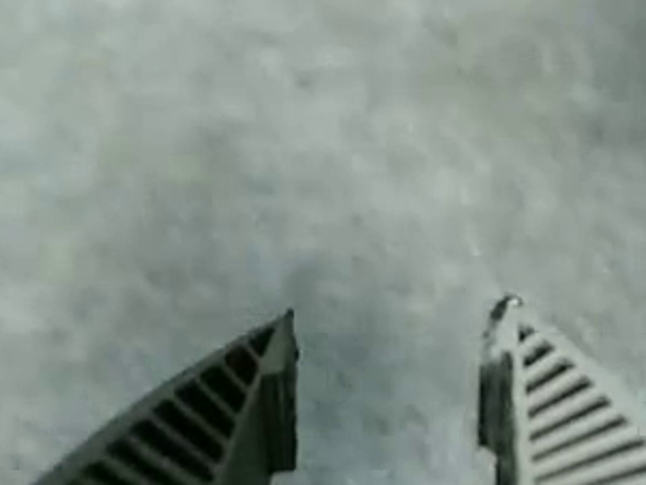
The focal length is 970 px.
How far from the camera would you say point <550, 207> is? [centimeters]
22.6 cm.
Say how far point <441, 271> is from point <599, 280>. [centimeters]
3.7 cm.
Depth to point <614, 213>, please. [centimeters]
21.9 cm.
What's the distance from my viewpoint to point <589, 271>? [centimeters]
21.6 cm.
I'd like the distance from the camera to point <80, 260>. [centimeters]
27.4 cm.
